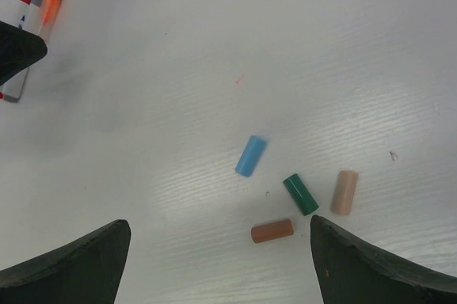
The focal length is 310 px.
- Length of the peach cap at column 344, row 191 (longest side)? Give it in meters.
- 0.032 meters.
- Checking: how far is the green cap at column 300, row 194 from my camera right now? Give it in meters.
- 0.224 meters.
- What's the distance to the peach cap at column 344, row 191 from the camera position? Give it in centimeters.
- 21.8 centimeters.
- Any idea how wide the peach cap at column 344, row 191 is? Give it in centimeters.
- 1.3 centimeters.
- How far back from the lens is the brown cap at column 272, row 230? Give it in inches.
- 9.2 inches.
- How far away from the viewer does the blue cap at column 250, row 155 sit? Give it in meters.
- 0.234 meters.
